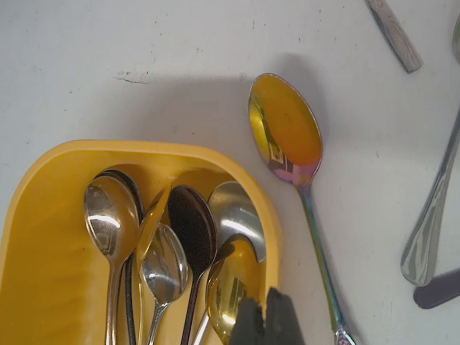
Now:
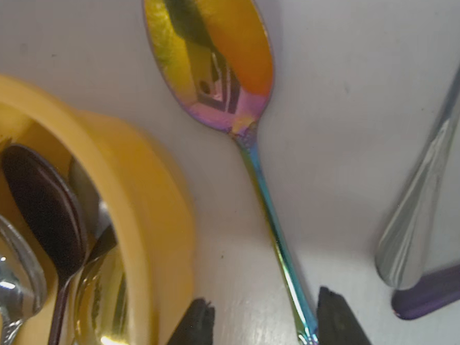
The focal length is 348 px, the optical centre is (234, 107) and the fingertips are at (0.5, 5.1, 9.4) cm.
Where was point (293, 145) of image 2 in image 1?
[341, 190]
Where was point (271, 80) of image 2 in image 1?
[321, 153]
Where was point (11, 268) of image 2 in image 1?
[166, 266]
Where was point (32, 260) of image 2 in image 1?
[181, 260]
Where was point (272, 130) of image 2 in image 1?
[326, 181]
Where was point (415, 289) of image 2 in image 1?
[429, 287]
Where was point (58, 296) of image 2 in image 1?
[192, 286]
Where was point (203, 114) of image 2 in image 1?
[278, 172]
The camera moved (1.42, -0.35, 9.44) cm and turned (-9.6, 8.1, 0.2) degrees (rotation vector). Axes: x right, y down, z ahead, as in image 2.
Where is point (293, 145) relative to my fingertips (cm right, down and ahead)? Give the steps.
In image 1: (341, 190)
Lens distortion: small, but non-square pixels can throw off triangulation
Estimated depth ≈ 13.5 cm
Right of the camera = (x − centre x) × depth / focal length = (293 − 234) × 13.5 / 348 = 2.3 cm
Down from the camera = (y − centre y) × depth / focal length = (145 − 107) × 13.5 / 348 = 1.5 cm
From the fingertips = (right, down, depth) − fingertips = (2.3, 1.5, 13.5) − (0.5, 5.1, 9.4) = (1.8, -3.6, 4.1) cm
Between the fingers? no
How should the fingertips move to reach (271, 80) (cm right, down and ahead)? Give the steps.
In image 1: (321, 153)
Lens distortion: small, but non-square pixels can throw off triangulation
Estimated depth ≈ 12.7 cm
Right of the camera = (x − centre x) × depth / focal length = (271 − 234) × 12.7 / 348 = 1.4 cm
Down from the camera = (y − centre y) × depth / focal length = (80 − 107) × 12.7 / 348 = -1.0 cm
From the fingertips = (right, down, depth) − fingertips = (1.4, -1.0, 12.7) − (0.5, 5.1, 9.4) = (0.9, -6.1, 3.3) cm
Between the fingers? no
